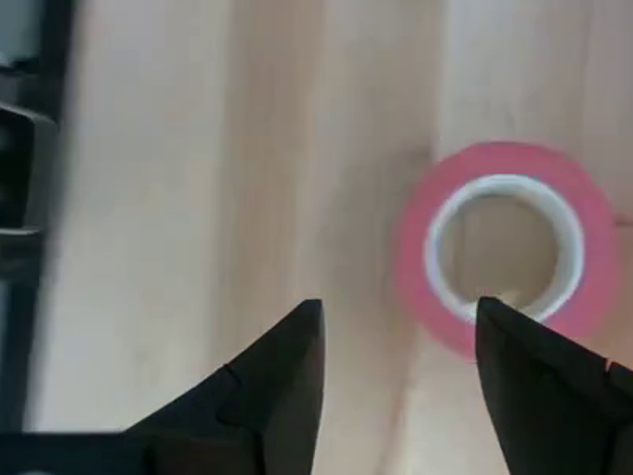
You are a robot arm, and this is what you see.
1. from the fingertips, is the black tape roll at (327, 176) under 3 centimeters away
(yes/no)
no black tape roll in view
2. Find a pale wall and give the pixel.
no pale wall visible
3. How far am I from the pink tape roll at (506, 251), measured at the fingertips?
around 6.8 centimeters
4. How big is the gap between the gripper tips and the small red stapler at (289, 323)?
not in view
